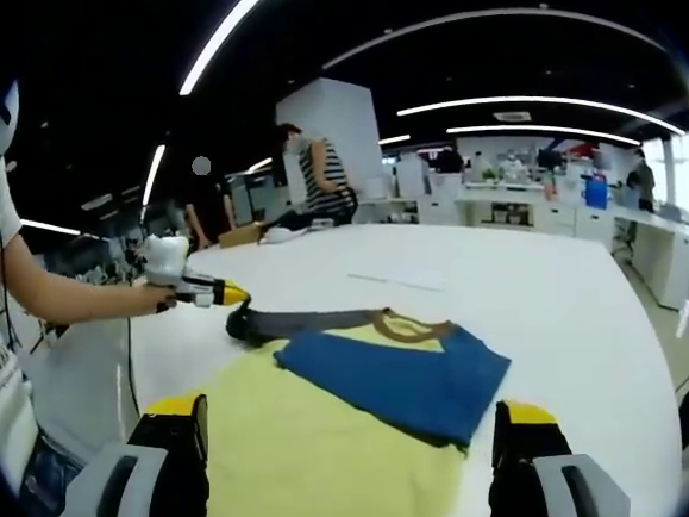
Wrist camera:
Input: For this image, determine the depth of the yellow template at (x=309, y=478). Answer in a sentence.
Output: The estimated depth of the yellow template at (x=309, y=478) from the camera is 16.5 cm.
Input: Which sits further from the lens, the spot at pixel (x=217, y=344) or the garment at (x=399, y=377)? Answer in a sentence.
Output: In this photo, of the garment at (x=399, y=377) and the spot at pixel (x=217, y=344), the more distant one is the spot at pixel (x=217, y=344).
Input: whats closer to the camera the spot at pixel (x=158, y=200) or the spot at pixel (x=273, y=329)
Answer in a sentence.
Output: Of the spot at pixel (x=158, y=200) and the spot at pixel (x=273, y=329), the one in front from the camera's view is the spot at pixel (x=273, y=329).
Input: Which one's further back, the spot at pixel (x=238, y=475) or the spot at pixel (x=463, y=186)? Answer in a sentence.
Output: Comparing the spot at pixel (x=463, y=186) and the spot at pixel (x=238, y=475), the more distant object is the spot at pixel (x=463, y=186).
Input: Does the spot at pixel (x=273, y=344) appear closer to the camera than the spot at pixel (x=376, y=212) in this picture? Yes or no?
Output: Yes
